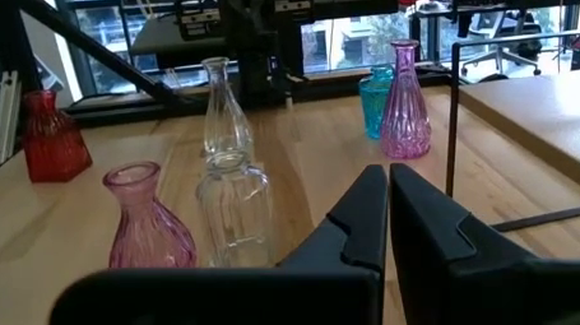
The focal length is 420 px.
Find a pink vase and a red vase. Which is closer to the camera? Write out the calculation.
Pink vase: at (153, 244), depth ~ 29.7 cm
Red vase: at (56, 154), depth ~ 51.6 cm
Depths: 29.7 < 51.6
Closer: pink vase
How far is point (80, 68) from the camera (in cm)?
319.9
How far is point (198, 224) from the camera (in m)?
0.419
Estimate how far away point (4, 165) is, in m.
0.576
